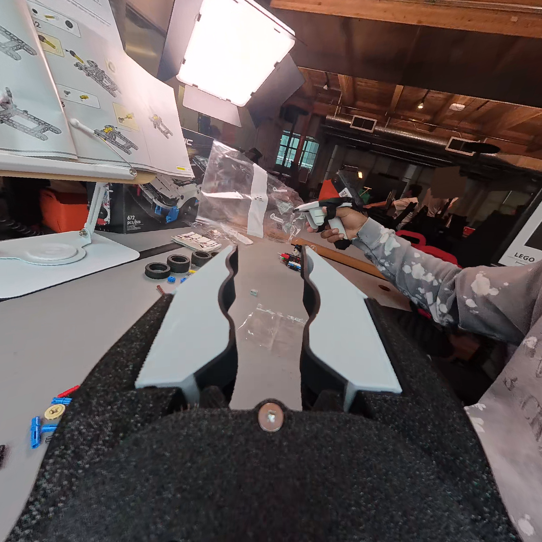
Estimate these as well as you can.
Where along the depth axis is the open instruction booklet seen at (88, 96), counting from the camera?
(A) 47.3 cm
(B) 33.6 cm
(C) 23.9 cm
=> (B) 33.6 cm
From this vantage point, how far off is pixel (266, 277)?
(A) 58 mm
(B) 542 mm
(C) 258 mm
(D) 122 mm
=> (B) 542 mm
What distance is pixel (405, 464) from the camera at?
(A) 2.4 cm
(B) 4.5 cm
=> (B) 4.5 cm
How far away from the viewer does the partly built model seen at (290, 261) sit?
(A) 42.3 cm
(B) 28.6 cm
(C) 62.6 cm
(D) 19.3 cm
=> (C) 62.6 cm
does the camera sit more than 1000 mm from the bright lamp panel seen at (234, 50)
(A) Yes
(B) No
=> (B) No
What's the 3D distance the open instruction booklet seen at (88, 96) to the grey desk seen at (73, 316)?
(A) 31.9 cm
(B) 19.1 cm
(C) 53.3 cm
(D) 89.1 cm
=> (A) 31.9 cm
